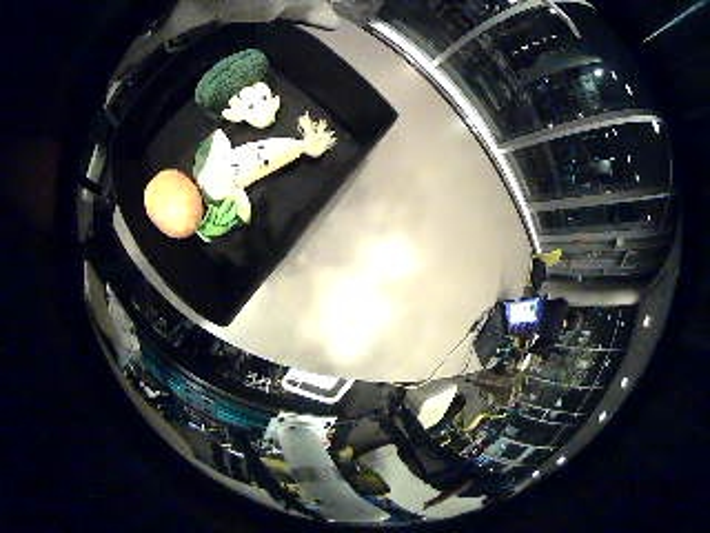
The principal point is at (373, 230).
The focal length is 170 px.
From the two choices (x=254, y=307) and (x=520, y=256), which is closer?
(x=254, y=307)

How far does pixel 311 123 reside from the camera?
0.290 m

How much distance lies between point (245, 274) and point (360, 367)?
33.8 cm

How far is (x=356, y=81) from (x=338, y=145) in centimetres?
13.7

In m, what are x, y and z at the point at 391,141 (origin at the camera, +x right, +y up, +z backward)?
(0.038, 0.210, -0.403)

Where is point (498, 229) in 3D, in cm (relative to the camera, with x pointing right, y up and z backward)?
(56.9, -3.3, -67.3)

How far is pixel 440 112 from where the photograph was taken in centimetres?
51.6

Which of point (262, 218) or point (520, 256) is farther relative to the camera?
point (520, 256)

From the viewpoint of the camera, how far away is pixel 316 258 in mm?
303

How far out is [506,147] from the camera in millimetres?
1565

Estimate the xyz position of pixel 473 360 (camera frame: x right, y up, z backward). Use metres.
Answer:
(0.474, -0.674, -0.581)

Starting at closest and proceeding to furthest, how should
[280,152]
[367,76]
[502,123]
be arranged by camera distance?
[280,152], [367,76], [502,123]

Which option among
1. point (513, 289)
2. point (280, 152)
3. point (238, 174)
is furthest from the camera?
point (513, 289)

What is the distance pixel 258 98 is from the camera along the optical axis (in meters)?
0.203

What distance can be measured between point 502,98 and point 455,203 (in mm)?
2464

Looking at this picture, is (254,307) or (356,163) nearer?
(356,163)

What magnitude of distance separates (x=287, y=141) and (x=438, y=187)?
40.9cm

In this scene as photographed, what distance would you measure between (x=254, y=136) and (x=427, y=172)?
432 mm

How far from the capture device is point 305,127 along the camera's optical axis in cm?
27.9

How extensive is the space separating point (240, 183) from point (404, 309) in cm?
44.4

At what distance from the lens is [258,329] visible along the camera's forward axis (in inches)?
9.28

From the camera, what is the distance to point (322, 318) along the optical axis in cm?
29.8

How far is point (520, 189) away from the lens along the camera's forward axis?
1903mm
